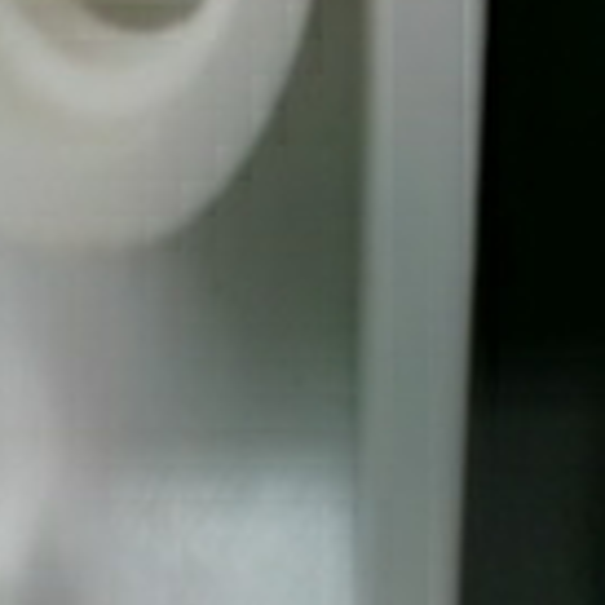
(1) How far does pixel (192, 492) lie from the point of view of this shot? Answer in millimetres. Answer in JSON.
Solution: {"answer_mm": 90}
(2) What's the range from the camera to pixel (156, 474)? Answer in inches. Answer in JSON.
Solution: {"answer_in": 3.5}
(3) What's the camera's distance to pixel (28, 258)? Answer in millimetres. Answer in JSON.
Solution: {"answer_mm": 85}
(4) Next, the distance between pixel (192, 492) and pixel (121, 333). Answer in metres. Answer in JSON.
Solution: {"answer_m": 0.015}
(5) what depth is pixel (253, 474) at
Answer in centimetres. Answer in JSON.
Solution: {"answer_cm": 9.0}
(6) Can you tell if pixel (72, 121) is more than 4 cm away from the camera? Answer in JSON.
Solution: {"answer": true}
